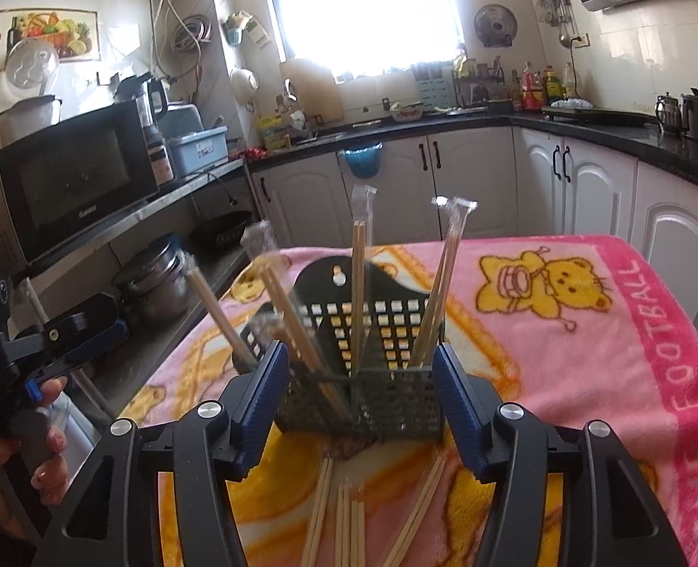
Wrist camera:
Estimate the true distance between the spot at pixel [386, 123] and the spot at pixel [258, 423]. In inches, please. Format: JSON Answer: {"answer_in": 66.0}
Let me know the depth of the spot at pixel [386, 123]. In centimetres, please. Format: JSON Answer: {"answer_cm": 149.9}
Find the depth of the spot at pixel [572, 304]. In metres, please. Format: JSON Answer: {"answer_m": 0.349}
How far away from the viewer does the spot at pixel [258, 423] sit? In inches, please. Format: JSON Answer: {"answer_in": 3.4}
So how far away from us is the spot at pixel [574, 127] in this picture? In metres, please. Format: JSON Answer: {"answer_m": 0.686}
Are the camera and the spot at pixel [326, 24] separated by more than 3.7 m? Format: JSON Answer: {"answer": false}
